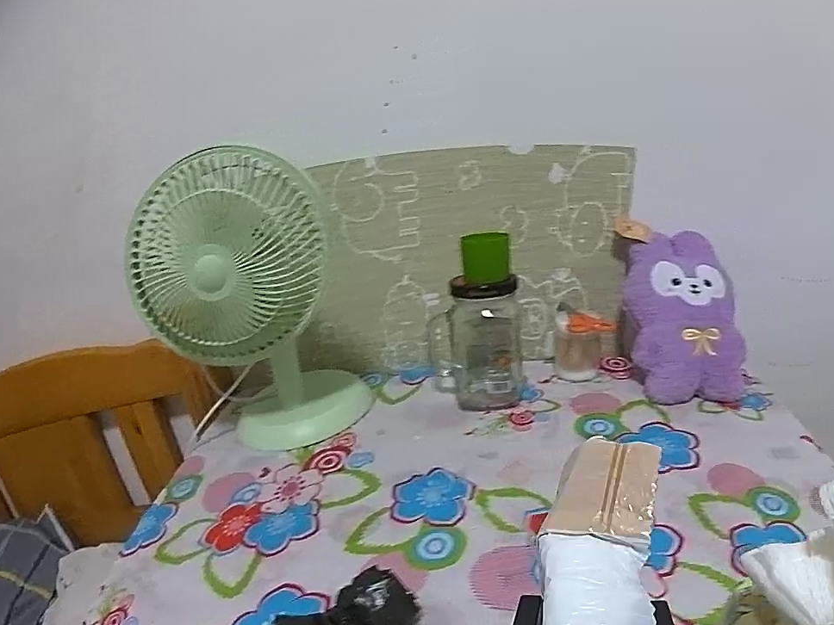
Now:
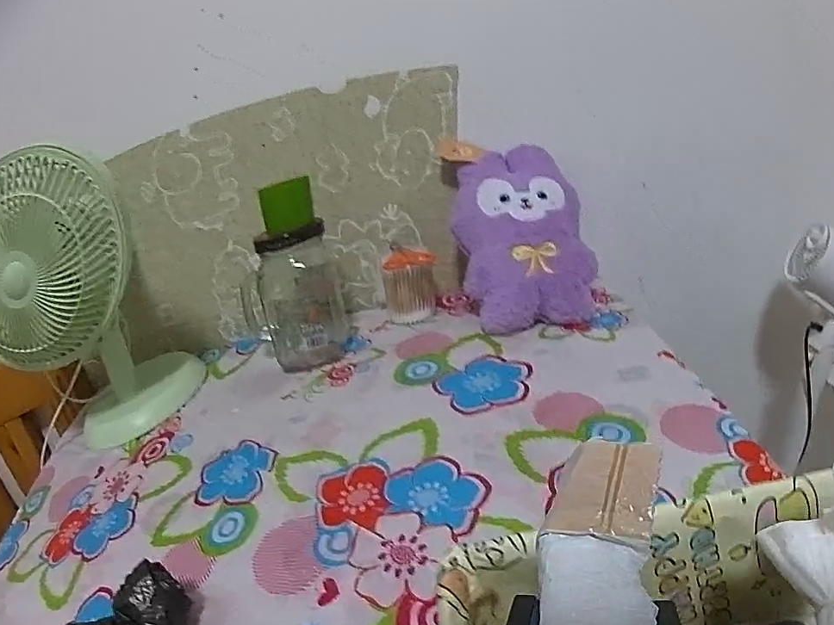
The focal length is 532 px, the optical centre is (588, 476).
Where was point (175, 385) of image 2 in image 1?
[345, 402]
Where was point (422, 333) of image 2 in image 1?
[591, 392]
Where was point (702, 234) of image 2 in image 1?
[826, 326]
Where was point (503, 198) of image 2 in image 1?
[675, 281]
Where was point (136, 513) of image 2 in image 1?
[320, 518]
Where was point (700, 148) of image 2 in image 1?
[833, 248]
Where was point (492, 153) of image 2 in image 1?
[660, 235]
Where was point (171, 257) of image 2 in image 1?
[343, 280]
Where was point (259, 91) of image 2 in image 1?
[450, 139]
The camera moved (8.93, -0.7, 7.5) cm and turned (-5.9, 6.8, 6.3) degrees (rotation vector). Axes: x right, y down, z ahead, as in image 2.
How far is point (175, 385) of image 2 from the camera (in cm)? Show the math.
Same point in image 1: (345, 402)
Lens distortion: too large to triangulate
Depth by eye ≈ 42.6 cm
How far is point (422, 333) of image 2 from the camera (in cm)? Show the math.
Same point in image 1: (591, 392)
Lens distortion: too large to triangulate
Depth by eye ≈ 51.3 cm
